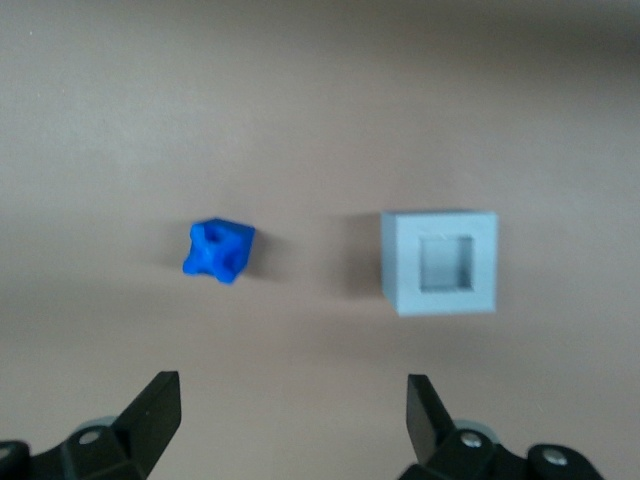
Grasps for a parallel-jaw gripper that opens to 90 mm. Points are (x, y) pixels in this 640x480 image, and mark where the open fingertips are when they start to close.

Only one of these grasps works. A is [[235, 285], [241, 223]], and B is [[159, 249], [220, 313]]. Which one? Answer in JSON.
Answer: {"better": "A", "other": "slips"}

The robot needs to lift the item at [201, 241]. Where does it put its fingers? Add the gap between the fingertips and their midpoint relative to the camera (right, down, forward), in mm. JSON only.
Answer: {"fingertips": [[180, 244], [254, 258]], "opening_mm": 68, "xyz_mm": [-98, 10, 353]}

